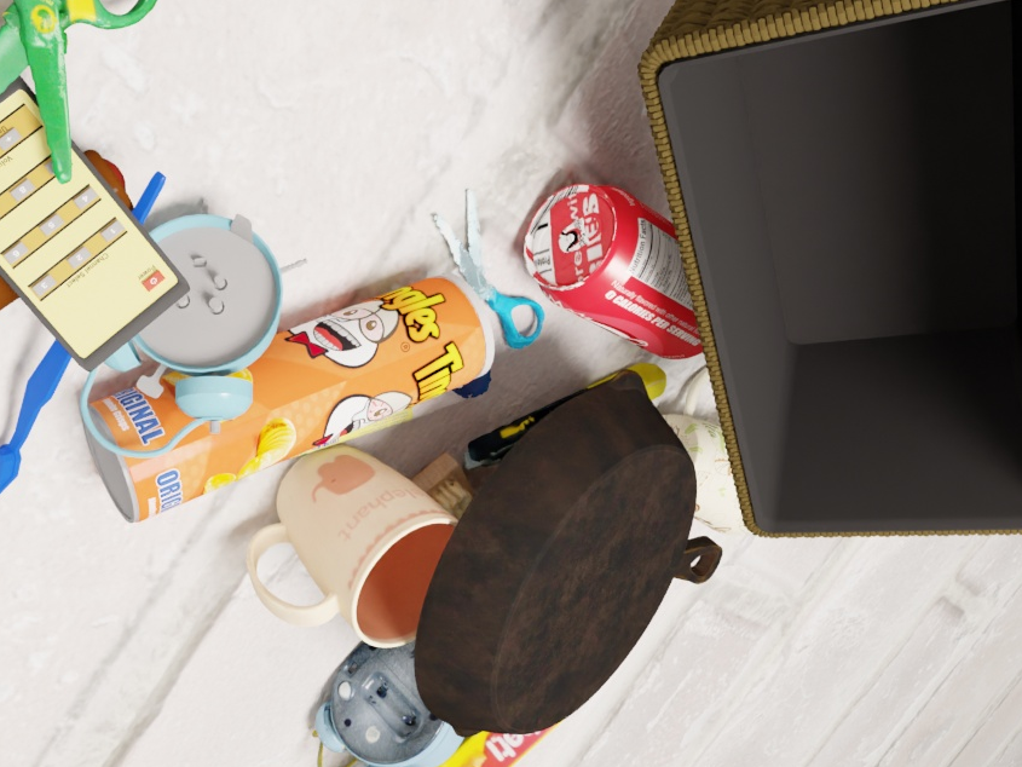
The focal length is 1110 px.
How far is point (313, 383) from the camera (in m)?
0.546
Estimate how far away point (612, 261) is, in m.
0.634
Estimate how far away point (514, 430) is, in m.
0.729
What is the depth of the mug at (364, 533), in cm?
62.5
